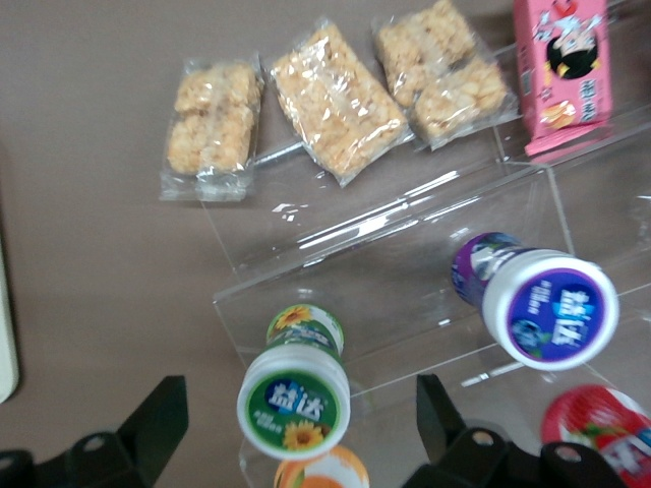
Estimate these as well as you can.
Query: After a pan to centre the red-lidded canister near 601,428 that goes twice as far as needed, on which side of centre does the red-lidded canister near 601,428 end up, left or right?
Result: left
Query: To drag the red-lidded canister near 601,428 away from the centre of the photo, which way should it be pulled, left or right?
Result: right
